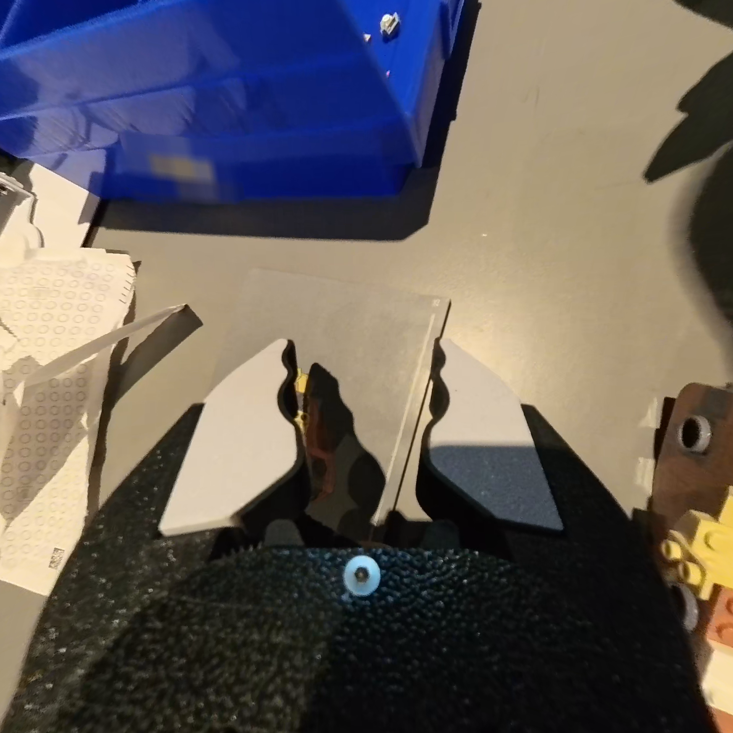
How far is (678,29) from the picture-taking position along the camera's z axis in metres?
0.145

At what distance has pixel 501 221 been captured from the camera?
0.507 feet

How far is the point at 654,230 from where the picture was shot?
132 mm

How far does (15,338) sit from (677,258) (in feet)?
1.200

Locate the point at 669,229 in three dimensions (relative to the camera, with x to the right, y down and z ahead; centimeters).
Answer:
(12.9, -5.8, 13.1)

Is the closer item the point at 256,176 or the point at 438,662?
the point at 438,662

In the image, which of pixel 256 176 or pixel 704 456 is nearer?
pixel 704 456

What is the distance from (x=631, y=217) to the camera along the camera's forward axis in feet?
0.447

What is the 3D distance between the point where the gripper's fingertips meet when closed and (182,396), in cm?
13.2

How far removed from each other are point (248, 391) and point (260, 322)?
0.102 meters

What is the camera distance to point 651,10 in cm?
15.1

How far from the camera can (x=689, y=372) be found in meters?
0.119

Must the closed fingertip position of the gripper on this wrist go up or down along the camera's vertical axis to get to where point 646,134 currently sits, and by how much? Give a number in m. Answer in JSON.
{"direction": "up", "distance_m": 0.096}

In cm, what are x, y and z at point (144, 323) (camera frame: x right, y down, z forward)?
(-13.6, -2.6, 18.9)

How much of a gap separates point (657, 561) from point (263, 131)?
0.236 metres

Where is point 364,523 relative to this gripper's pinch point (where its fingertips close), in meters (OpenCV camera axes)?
(0.000, 0.084, 0.001)

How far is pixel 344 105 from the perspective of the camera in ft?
0.394

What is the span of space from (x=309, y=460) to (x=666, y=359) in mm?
161

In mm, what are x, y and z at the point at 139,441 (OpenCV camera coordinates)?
(-148, 49, 200)

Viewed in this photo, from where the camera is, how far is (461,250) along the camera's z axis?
158 mm

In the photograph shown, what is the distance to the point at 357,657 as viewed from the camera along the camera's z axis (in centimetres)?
4.1

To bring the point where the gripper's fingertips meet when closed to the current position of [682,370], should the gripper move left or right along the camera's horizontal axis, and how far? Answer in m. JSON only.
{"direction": "right", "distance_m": 0.124}

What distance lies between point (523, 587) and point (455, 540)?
0.041 feet

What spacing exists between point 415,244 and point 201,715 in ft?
0.574

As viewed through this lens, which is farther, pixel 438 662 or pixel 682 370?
pixel 682 370

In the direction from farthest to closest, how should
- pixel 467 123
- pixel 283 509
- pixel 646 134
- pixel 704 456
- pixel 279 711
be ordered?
pixel 467 123 > pixel 646 134 > pixel 704 456 > pixel 283 509 > pixel 279 711

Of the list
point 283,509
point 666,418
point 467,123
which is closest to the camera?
point 283,509
